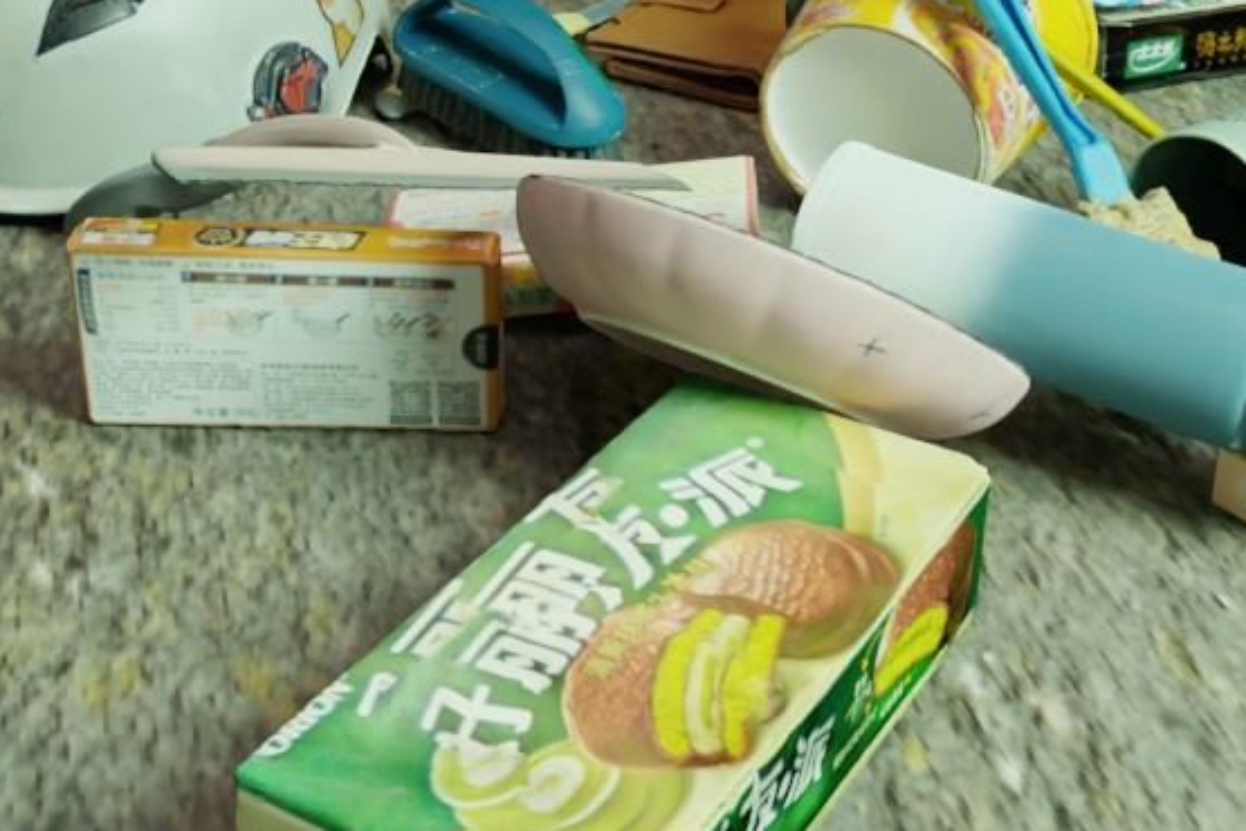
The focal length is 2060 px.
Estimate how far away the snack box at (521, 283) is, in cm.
85.4
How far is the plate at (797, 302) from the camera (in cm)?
72.6
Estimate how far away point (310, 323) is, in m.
0.743
